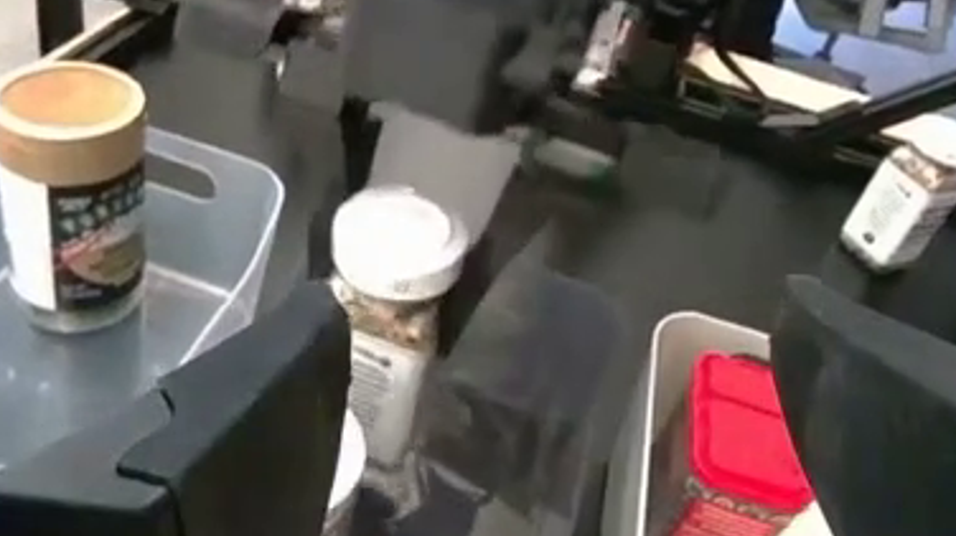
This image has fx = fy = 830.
To reach the tan-topped jar, the hand has to go left.
The gripper's remaining advance to be level with the tan-topped jar is 8.7 inches.
